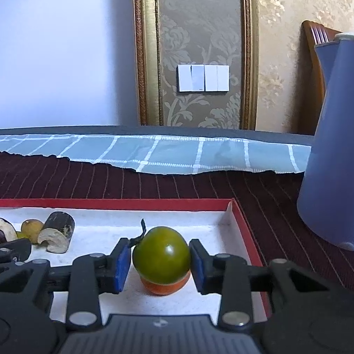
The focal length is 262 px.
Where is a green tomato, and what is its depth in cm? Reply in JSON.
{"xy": [162, 254], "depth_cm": 12.1}
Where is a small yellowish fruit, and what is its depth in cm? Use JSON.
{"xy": [32, 228], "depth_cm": 25.0}
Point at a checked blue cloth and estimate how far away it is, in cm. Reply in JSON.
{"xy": [168, 158], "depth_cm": 45.8}
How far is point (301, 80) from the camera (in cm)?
86.0
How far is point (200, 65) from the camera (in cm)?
76.7
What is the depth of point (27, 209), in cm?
28.3
